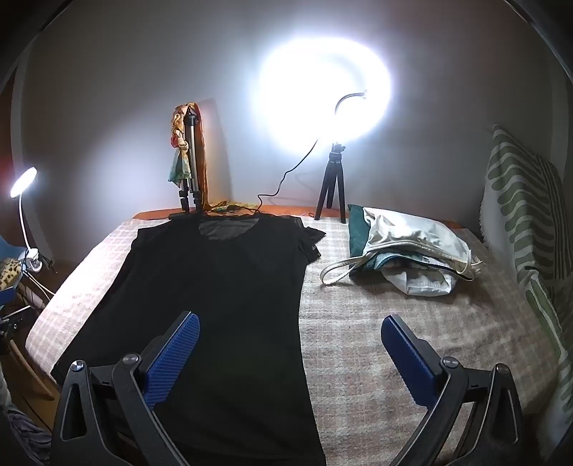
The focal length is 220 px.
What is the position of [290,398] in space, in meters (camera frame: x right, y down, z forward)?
(0.005, 0.170, 0.202)

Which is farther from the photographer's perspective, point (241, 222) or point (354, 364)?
point (241, 222)

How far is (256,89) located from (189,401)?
0.661 metres

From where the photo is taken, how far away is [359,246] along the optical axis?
40.4 cm

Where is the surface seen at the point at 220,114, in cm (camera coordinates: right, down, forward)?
(-18.6, -36.5, 52.1)

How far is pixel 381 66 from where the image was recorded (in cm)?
33.4

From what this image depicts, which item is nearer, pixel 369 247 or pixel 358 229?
pixel 369 247

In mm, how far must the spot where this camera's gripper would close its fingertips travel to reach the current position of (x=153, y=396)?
91

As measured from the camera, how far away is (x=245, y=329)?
0.935 feet

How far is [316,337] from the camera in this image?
0.280m

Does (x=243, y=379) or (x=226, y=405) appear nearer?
(x=226, y=405)

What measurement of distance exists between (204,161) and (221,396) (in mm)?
571

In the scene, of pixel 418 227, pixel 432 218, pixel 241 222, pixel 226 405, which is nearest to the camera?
pixel 226 405

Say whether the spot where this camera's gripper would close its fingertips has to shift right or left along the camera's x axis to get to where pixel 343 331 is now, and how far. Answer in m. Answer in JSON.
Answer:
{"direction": "right", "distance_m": 0.078}

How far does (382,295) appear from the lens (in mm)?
341

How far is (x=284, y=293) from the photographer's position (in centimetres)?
34.5

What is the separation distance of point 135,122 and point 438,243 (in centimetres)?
91.7

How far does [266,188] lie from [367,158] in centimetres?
30.9

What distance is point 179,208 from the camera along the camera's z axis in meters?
0.673

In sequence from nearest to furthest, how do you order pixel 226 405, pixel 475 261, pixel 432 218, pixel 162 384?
pixel 162 384 → pixel 226 405 → pixel 475 261 → pixel 432 218

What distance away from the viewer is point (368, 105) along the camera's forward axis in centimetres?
41.6

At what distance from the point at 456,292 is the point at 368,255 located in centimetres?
20.7

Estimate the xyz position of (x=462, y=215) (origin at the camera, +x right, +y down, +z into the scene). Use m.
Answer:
(0.642, -0.107, 0.612)

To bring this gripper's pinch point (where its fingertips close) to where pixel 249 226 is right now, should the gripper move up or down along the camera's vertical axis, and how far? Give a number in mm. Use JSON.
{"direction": "up", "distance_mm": 82}

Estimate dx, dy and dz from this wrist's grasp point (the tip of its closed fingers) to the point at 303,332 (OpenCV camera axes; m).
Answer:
(0.022, 0.084, 0.158)

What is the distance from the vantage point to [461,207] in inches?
23.48

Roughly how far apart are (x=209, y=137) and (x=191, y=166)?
100 mm
